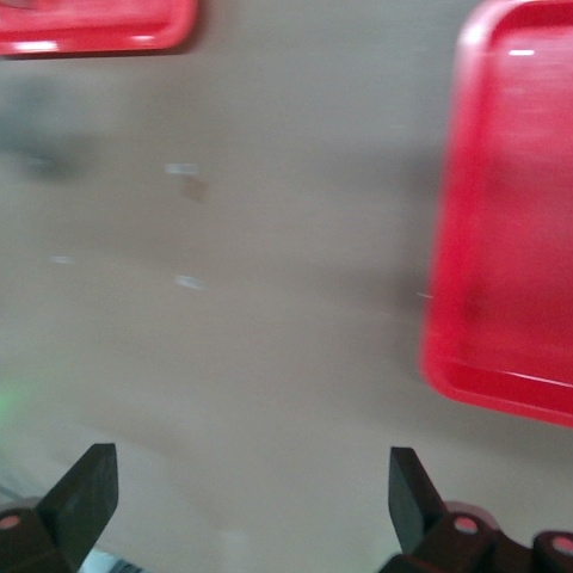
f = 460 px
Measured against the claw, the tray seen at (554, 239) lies right.
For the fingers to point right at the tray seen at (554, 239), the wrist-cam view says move up.
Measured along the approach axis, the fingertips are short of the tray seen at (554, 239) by 21.5cm.
